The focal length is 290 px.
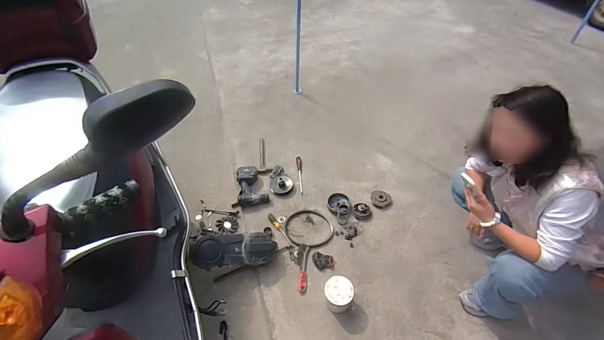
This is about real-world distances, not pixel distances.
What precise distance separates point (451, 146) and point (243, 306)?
57.67 inches

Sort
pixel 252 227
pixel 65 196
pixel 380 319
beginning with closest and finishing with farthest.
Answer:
pixel 65 196, pixel 380 319, pixel 252 227

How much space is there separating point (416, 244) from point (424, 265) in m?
0.102

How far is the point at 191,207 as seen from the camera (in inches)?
58.81

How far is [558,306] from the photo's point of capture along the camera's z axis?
1135 mm

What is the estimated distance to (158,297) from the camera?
95.0 centimetres

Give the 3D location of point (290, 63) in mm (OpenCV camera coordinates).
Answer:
(-90, -858, 2340)

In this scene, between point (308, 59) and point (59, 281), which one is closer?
point (59, 281)

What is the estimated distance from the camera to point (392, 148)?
5.758 ft

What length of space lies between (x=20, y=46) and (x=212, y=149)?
100.7 centimetres

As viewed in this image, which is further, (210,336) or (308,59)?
(308,59)

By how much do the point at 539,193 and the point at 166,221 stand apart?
1.232m

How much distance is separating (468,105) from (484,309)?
1.215 meters

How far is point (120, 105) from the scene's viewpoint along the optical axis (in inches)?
13.74

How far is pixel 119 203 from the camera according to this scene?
471 mm

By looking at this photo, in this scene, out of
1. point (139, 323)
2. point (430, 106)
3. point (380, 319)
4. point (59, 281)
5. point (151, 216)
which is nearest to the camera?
point (59, 281)

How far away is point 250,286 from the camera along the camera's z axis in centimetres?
126.8

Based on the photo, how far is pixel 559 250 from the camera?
0.847 metres

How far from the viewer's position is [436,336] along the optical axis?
1127mm

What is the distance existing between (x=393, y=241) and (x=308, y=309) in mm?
505

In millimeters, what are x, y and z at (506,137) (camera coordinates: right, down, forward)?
(624, -100, 882)

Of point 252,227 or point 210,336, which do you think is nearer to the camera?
point 210,336

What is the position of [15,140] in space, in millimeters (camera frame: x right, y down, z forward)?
(-869, -89, 890)
